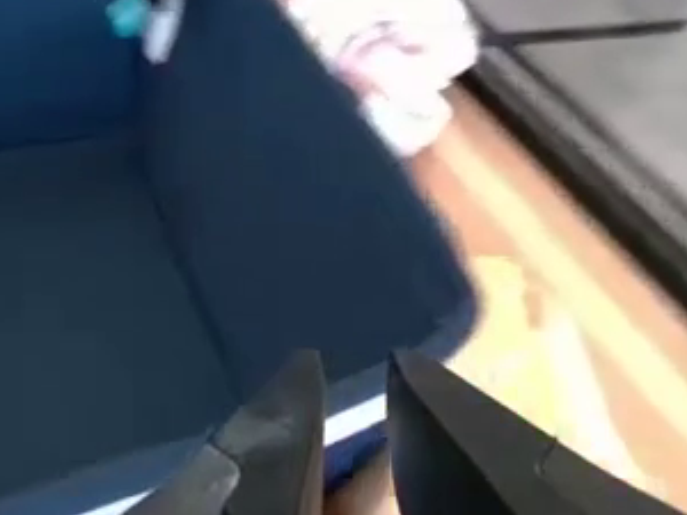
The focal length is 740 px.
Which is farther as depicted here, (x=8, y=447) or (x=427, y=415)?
(x=8, y=447)

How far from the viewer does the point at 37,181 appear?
0.366 meters

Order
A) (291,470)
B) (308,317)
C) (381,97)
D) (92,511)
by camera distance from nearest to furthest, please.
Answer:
1. (291,470)
2. (92,511)
3. (308,317)
4. (381,97)

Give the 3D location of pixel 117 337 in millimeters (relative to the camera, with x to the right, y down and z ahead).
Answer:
(-97, 34, 309)

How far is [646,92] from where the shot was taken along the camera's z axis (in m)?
2.332

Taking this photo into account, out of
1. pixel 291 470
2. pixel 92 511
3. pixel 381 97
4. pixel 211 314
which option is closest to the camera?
pixel 291 470

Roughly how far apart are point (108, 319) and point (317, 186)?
5.21 inches

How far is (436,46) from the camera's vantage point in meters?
0.486

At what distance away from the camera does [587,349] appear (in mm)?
361

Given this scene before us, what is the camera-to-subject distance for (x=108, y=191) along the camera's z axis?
37.1cm

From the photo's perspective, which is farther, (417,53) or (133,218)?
(417,53)

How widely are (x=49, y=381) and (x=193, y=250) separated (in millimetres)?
85

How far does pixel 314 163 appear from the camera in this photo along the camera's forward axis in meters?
0.235

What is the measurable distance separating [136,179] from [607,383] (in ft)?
0.823

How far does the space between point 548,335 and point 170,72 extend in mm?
205

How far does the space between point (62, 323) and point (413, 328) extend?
0.584 ft

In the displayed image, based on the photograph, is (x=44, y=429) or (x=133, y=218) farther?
(x=133, y=218)

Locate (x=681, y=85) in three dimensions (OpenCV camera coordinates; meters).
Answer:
(1.043, -0.534, 2.403)

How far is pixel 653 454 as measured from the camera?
322mm

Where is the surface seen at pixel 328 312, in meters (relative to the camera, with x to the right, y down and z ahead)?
(-0.005, 0.017, 0.234)

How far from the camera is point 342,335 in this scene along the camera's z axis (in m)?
0.228

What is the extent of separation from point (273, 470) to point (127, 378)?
24.2 centimetres

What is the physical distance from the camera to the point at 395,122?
42.6 cm
